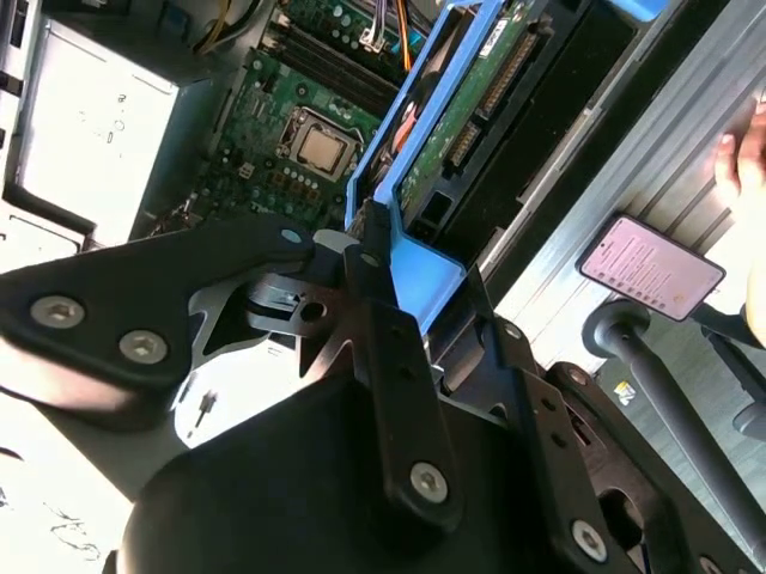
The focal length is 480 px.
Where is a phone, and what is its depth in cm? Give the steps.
Location: (628, 257)
Opposite edges: (634, 299), (668, 238)
Apparent size = √((668 − 634)² + (299 − 238)²) = 70 px
Physical size ≈ 7.7 cm
Distance from the camera = focal length × physical size / apparent size = 480 × 7.7 / 70 = 52.8 cm
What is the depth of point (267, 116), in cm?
43.2
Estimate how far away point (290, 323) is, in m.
0.107
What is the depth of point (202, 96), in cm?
35.3
